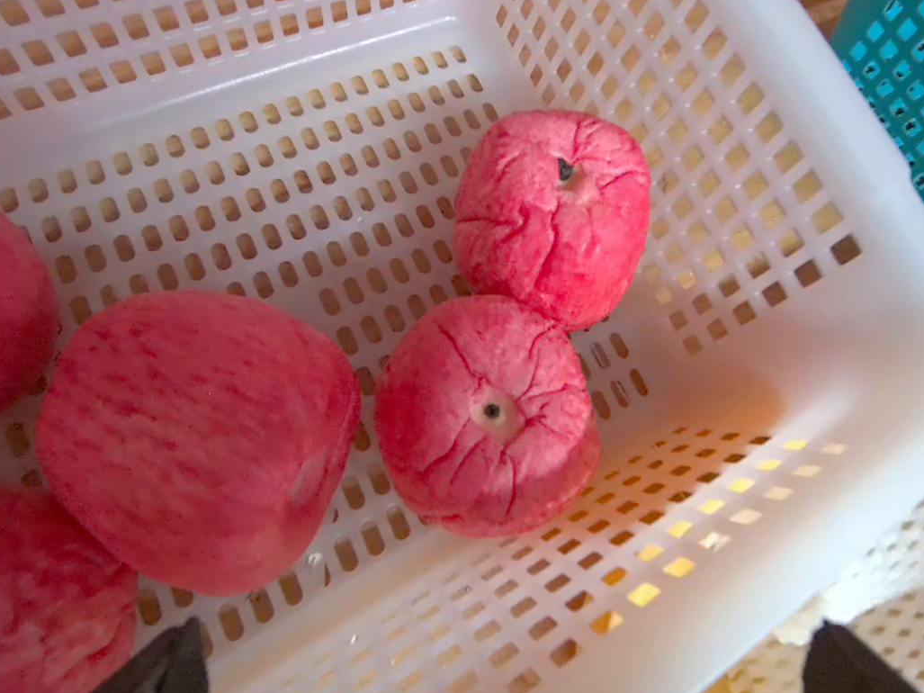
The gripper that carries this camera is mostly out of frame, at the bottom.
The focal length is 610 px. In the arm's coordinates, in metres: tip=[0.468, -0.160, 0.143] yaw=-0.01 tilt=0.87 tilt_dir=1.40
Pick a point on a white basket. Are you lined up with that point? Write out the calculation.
White basket: pixel (800, 258)
Where the gripper would land if lowered vertically: (457, 623)
Error right in the picture: about 0.102 m
Error up in the picture: about 0.097 m
Picture right, in the arm's axes = (cos(yaw), sin(yaw)) = (cos(-0.01), sin(-0.01)) = (1.000, -0.010)
Picture up, in the arm's axes = (-sin(yaw), cos(yaw)) = (0.010, 1.000)
Move = error right * picture right + error up * picture up = 0.102 * (1.000, -0.010) + 0.097 * (0.010, 1.000) = (0.103, 0.096) m
New position = tip + move = (0.468, -0.160) + (0.103, 0.096) = (0.571, -0.064) m
Length of the move = sqrt(0.103^2 + 0.096^2) = 0.141 m
Lined up (within 0.02 m)? 0.141 >= 0.02, so no
